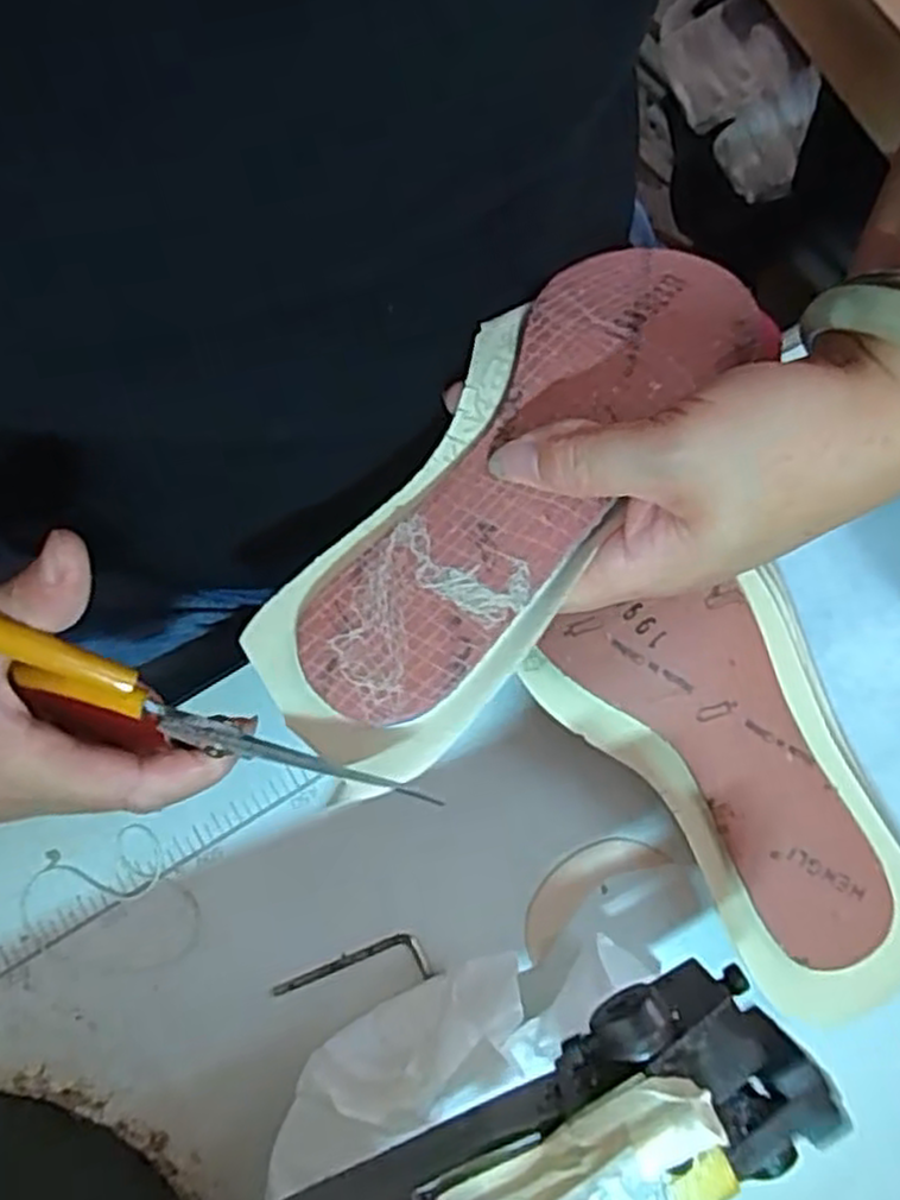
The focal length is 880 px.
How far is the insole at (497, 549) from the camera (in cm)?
29.7
